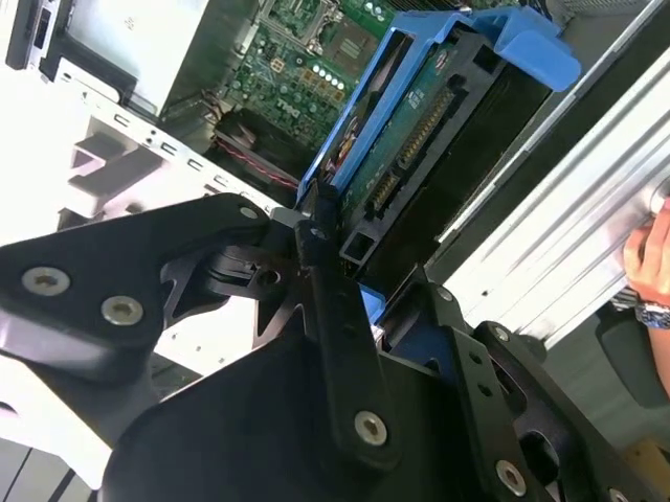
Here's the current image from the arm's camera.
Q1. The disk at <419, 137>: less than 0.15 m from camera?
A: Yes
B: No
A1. A

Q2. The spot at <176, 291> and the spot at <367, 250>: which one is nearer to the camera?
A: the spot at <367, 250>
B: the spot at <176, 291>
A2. B

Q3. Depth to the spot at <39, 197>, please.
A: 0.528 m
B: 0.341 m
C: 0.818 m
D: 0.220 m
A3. A

